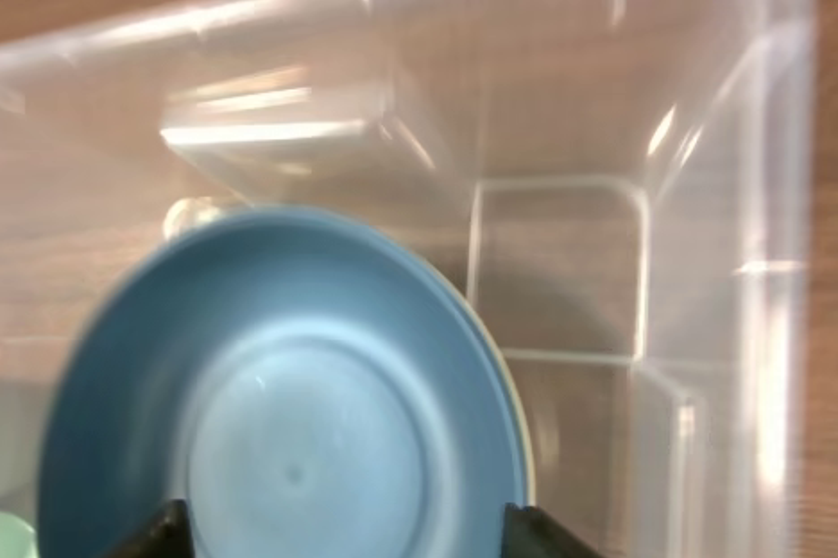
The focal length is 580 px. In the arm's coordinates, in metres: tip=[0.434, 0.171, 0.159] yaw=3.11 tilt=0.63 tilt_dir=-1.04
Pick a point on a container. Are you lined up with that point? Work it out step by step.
Container: pixel (561, 138)
Spot straight below the gripper: (508, 432)
Error right in the image ≈ 0.025 m
Error up in the image ≈ 0.130 m
Image right, in the arm's axes = (cos(yaw), sin(yaw)) = (cos(3.11), sin(3.11)) = (-1.000, 0.032)
Image up, in the arm's axes = (-sin(yaw), cos(yaw)) = (-0.032, -1.000)
Move = error right × image right + error up × image up = 0.025 × (-1.000, 0.032) + 0.130 × (-0.032, -1.000) = (-0.029, -0.129) m
Goal = tip + move = (0.434, 0.171) + (-0.029, -0.129) = (0.405, 0.042) m
Distance to move = √((-0.029)² + (-0.129)²) = 0.132 m
Lined up (within 0.02 m)? 0.132 ≥ 0.02, so no
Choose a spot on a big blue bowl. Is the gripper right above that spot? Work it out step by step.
Big blue bowl: pixel (196, 406)
Spot straight below the gripper: (508, 432)
Error right in the image ≈ -0.142 m
Error up in the image ≈ 0.009 m
Image right, in the arm's axes = (cos(yaw), sin(yaw)) = (cos(3.11), sin(3.11)) = (-1.000, 0.032)
Image up, in the arm's axes = (-sin(yaw), cos(yaw)) = (-0.032, -1.000)
Move = error right × image right + error up × image up = -0.142 × (-1.000, 0.032) + 0.009 × (-0.032, -1.000) = (0.142, -0.014) m
Goal = tip + move = (0.434, 0.171) + (0.142, -0.014) = (0.576, 0.157) m
Distance to move = √(0.142² + (-0.014)²) = 0.143 m
Lined up (within 0.02 m)? 0.143 ≥ 0.02, so no
